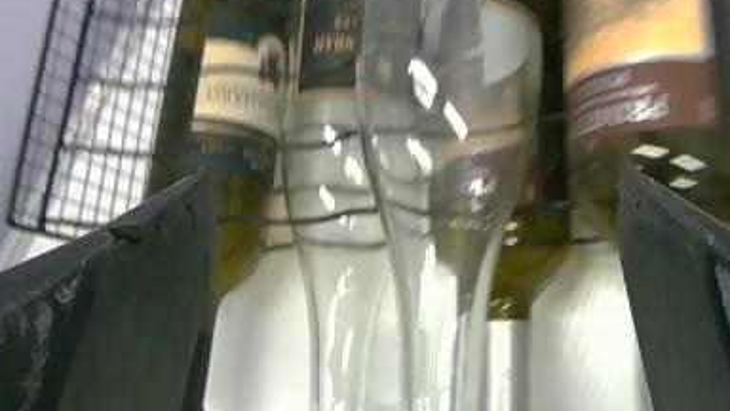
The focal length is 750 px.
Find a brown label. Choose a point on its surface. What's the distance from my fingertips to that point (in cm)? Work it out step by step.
Where the fingertips would meet: pixel (415, 196), depth ≈ 14.9 cm
Brown label: pixel (637, 16), depth ≈ 28.4 cm
Ahead = object depth - fingertip depth = 28.4 - 14.9 = 13.5 cm
Right of the fingertips ≈ 7.9 cm
Down from the fingertips ≈ -5.0 cm
Distance = √(ahead² + right² + down²) = √(13.5² + 7.9² + (-5.0)²) = 16.4 cm
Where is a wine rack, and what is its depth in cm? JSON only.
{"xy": [105, 54], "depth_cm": 60.0}
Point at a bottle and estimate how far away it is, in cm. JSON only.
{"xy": [537, 246], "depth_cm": 38.1}
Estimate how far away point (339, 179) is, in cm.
41.8
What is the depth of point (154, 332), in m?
0.12
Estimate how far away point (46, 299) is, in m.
0.09
